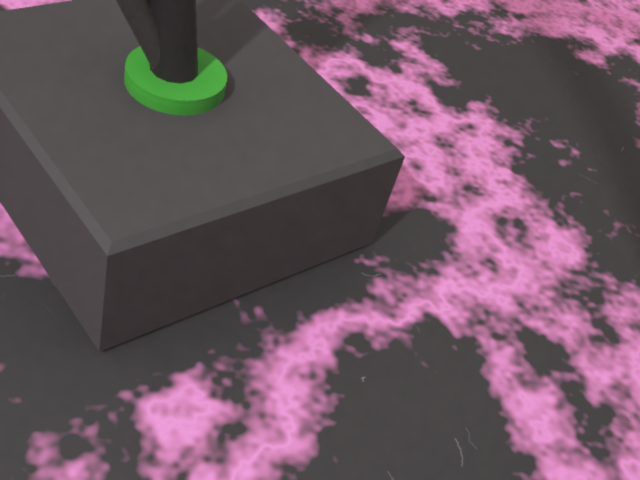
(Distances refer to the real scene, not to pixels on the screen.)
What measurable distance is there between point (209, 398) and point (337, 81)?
0.161 metres

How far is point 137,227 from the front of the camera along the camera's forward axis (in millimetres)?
207

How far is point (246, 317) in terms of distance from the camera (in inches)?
9.76

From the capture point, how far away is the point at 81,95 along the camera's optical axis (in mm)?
238

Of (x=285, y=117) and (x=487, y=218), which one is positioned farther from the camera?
(x=487, y=218)

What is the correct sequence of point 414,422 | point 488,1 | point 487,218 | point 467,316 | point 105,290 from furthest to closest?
point 488,1 → point 487,218 → point 467,316 → point 414,422 → point 105,290

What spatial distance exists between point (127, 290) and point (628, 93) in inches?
10.52

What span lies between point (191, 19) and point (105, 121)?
3.6cm

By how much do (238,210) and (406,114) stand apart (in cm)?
13.5

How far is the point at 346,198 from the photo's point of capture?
25.1 centimetres

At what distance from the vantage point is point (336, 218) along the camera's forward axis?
0.255 m

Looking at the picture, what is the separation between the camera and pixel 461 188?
12.34 inches

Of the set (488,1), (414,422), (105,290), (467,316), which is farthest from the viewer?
(488,1)

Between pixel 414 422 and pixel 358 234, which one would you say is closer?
pixel 414 422

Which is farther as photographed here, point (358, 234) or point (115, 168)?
point (358, 234)

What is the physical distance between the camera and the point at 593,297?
28.8 cm

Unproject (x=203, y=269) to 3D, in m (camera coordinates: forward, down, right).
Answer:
(0.230, 0.008, -0.031)

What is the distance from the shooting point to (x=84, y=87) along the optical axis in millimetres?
240

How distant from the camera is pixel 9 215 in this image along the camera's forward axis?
252mm

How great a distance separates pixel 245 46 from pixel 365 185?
2.42 inches

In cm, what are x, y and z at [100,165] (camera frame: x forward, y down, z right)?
(22.0, -1.9, -5.5)

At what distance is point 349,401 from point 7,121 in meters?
0.117

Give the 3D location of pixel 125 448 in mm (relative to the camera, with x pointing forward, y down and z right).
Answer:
(210, 50, -47)
